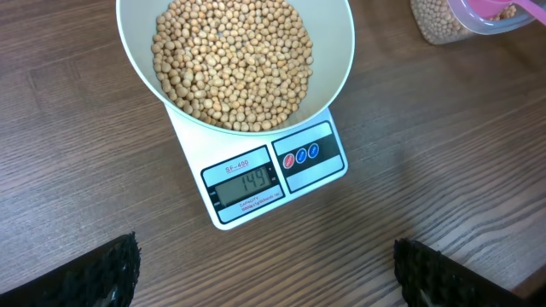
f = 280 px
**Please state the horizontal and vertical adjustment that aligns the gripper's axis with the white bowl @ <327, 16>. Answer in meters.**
It's 0.046 m right and 0.074 m up in the gripper's frame.

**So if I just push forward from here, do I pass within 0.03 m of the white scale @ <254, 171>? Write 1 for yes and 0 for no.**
0

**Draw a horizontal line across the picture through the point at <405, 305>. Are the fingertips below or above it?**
The fingertips appear above the point at <405, 305> in the picture.

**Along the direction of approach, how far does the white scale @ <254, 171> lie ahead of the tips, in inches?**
That'd be 6.4 in.

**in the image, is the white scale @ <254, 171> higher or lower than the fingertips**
The white scale @ <254, 171> is higher in the image.

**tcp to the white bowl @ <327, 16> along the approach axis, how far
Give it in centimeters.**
Looks like 19.4 cm.

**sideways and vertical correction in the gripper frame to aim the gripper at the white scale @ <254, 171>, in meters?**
Go 0.018 m left and 0.061 m down.

